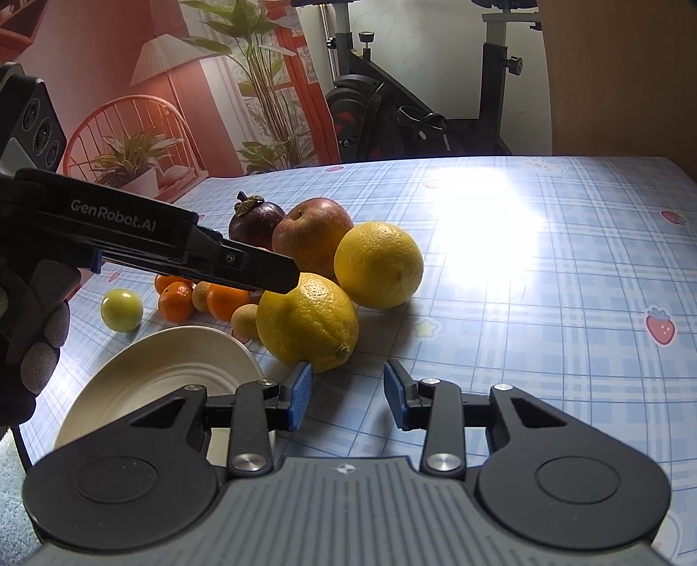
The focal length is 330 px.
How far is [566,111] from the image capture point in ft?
1.28

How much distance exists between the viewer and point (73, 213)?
86mm

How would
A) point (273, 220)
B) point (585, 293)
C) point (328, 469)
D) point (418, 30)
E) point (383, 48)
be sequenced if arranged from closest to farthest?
point (328, 469)
point (585, 293)
point (273, 220)
point (418, 30)
point (383, 48)

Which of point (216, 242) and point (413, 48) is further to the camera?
point (413, 48)

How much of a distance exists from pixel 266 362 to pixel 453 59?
130.2 centimetres

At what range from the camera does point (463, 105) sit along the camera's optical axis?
1128mm

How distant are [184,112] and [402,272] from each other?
97.4 centimetres

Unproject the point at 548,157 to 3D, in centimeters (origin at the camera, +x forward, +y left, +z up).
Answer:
(35.7, -26.4, 16.6)

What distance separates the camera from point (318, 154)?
1195mm

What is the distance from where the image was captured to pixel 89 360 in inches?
10.94

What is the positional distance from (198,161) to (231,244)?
963 millimetres

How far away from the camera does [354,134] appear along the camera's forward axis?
4.057 feet

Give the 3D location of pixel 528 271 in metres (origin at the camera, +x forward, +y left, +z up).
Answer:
(0.216, -0.131, 0.009)

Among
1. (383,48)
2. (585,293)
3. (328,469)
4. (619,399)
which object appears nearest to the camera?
(328,469)

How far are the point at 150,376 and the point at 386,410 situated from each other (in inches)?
7.27

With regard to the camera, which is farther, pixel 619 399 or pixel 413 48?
pixel 413 48

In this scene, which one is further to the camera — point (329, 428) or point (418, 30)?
point (418, 30)

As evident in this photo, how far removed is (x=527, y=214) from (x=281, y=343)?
24.1 centimetres

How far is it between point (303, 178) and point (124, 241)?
16.21 inches

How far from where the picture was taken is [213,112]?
89.2cm

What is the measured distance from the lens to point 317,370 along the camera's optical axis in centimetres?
17.9

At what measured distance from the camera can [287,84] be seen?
1003mm

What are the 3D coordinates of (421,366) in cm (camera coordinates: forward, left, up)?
(18.6, -4.3, -4.8)
